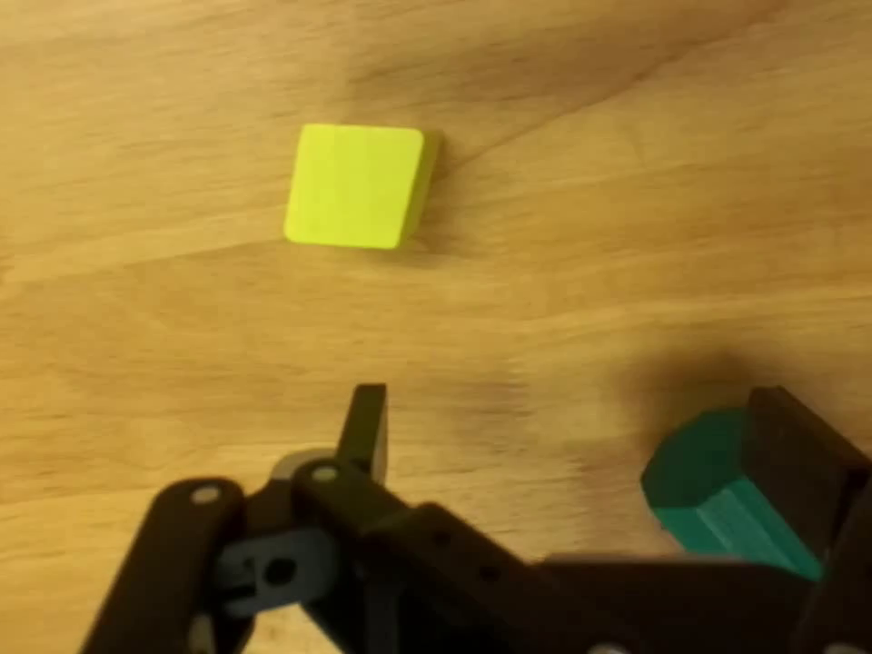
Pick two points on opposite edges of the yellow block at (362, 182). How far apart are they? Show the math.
Physical span ≈ 2.9 cm
Endpoints: (357, 247), (368, 125)
Span in pixels = √((368 − 357)² + (247 − 125)²) = 122 px
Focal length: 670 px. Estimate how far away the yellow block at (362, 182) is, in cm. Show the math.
Depth = focal length × physical span ÷ span in pixels = 670 × 2.9 ÷ 122 = 15.9 cm
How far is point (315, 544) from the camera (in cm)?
11.2
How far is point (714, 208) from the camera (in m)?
0.181
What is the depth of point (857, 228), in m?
0.178
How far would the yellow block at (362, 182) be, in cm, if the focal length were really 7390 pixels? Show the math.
Depth = focal length × physical span ÷ span in pixels = 7390 × 2.9 ÷ 122 = 175.7 cm
